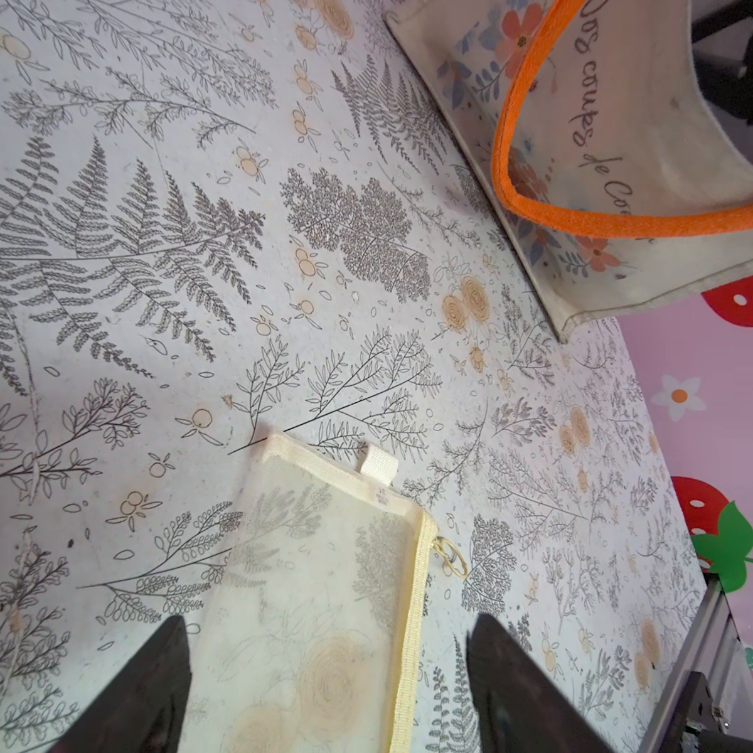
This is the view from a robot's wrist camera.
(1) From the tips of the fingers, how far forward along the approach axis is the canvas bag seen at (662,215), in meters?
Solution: Around 0.242 m
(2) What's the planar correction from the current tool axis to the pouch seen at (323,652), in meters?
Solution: 0.006 m to the left and 0.093 m down
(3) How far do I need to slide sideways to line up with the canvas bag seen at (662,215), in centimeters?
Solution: 22.1 cm to the right
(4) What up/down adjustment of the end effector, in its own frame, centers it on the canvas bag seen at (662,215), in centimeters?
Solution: 5.9 cm up
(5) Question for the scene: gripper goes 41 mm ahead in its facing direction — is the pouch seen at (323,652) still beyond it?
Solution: Yes
